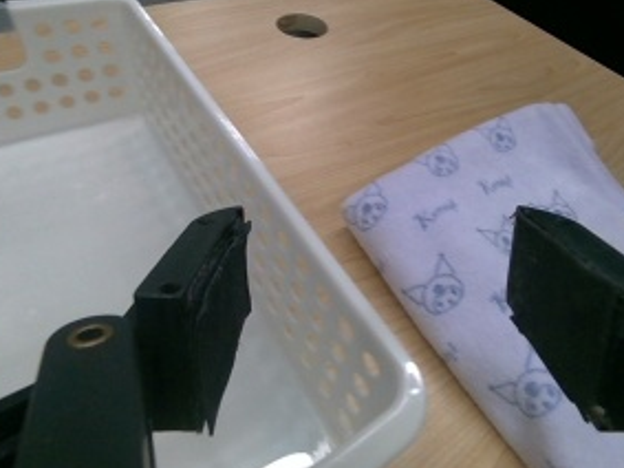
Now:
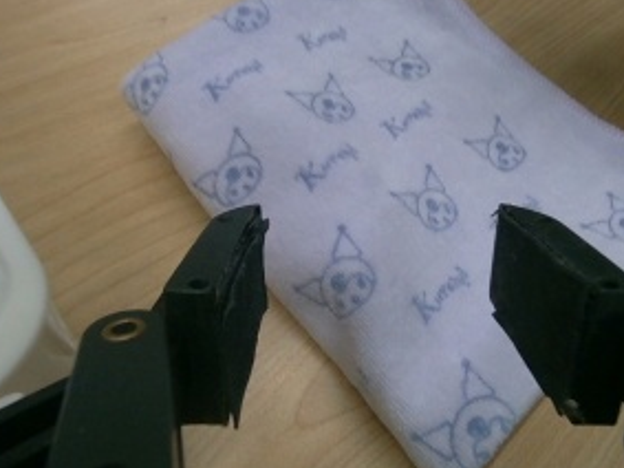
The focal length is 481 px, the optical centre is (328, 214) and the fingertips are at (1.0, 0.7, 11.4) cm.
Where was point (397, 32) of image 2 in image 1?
[549, 182]
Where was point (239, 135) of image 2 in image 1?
[443, 259]
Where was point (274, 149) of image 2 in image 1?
[472, 274]
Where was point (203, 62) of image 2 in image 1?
[413, 198]
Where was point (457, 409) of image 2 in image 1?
out of view
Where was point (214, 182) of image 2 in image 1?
[423, 293]
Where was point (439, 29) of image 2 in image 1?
[581, 183]
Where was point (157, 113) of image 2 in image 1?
[375, 232]
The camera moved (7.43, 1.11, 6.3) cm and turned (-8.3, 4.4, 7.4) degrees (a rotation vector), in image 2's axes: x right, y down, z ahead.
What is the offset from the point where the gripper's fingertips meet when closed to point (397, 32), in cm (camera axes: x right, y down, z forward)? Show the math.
In image 1: (549, 182)
Lens distortion: small
With the camera's turn undone = (549, 182) rotated by (8.3, -4.4, -7.4) degrees = (500, 87)
Disparity in x = 500 - 397 = 103 px
Pixels from centre = 500 - 328 = 172 px
Depth = (focal length * move right - pixels from centre * move ahead) / disparity = (481 * 7.43 - 172 * 6.3) / 103 = (3573.83 - 1083.6) / 103 = 2490.23 / 103 = 24.2 cm
Right of the camera = (x - centre x) * depth / focal length = (397 - 328) * 24.2 / 481 = 3.5 cm
Down from the camera = (y - centre y) * depth / focal length = (32 - 214) * 24.2 / 481 = -9.2 cm
From the fingertips = (right, down, depth) - fingertips = (3.5, -9.2, 24.2) - (1.0, 0.7, 11.4) = (2.5, -9.9, 12.8) cm
If I closed now, would that point be between the fingertips? no
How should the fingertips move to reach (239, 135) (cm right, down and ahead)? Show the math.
In image 1: (443, 259)
Lens distortion: small
With the camera's turn undone = (443, 259) rotated by (8.3, -4.4, -7.4) degrees = (405, 177)
Disparity in x = 405 - 239 = 166 px
Pixels from centre = 405 - 328 = 77 px
Depth = (focal length * move right - pixels from centre * move ahead) / disparity = (481 * 7.43 - 77 * 6.3) / 166 = (3573.83 - 485.1) / 166 = 3088.73 / 166 = 18.6 cm
Right of the camera = (x - centre x) * depth / focal length = (239 - 328) * 18.6 / 481 = -3.4 cm
Down from the camera = (y - centre y) * depth / focal length = (135 - 214) * 18.6 / 481 = -3.1 cm
From the fingertips = (right, down, depth) - fingertips = (-3.4, -3.1, 18.6) - (1.0, 0.7, 11.4) = (-4.4, -3.8, 7.2) cm
If I closed now, would that point be between the fingertips? no
